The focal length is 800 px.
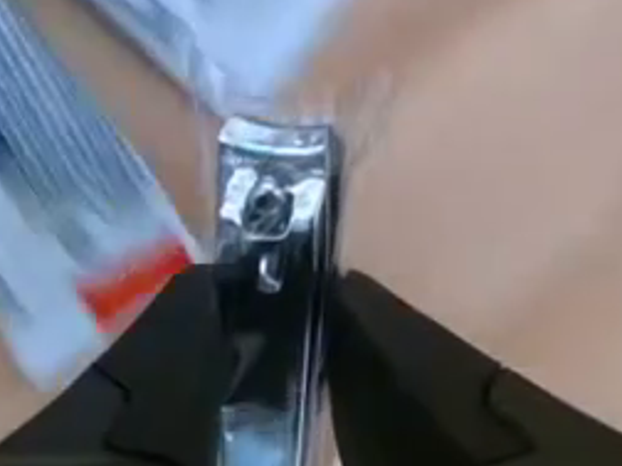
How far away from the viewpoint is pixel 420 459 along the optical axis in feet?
0.237

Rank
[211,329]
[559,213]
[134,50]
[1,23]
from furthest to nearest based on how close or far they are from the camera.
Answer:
[559,213]
[134,50]
[1,23]
[211,329]

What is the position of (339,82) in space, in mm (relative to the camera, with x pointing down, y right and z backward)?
(-28, 5, -150)

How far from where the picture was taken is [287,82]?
0.145m

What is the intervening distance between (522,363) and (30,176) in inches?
3.86

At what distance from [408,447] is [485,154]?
92 millimetres

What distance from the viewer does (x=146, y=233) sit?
0.136 m

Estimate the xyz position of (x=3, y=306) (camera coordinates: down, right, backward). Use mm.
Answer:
(13, -55, -138)

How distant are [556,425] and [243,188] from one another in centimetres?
4.2

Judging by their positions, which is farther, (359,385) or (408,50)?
(408,50)

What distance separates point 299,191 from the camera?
0.304 ft

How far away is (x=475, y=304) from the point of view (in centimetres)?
15.8

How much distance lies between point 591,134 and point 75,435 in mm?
127

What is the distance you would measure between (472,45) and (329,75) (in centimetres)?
2.8

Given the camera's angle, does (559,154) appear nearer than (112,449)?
No

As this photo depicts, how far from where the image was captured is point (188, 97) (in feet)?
0.468

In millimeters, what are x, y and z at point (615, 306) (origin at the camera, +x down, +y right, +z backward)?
(14, 58, -165)

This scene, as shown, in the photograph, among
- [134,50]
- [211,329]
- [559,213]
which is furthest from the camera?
[559,213]

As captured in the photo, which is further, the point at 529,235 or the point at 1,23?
the point at 529,235

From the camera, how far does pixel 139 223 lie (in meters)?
0.135

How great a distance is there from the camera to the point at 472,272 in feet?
0.517

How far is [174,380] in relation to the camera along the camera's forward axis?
0.240 feet

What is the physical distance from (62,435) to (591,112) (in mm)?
129
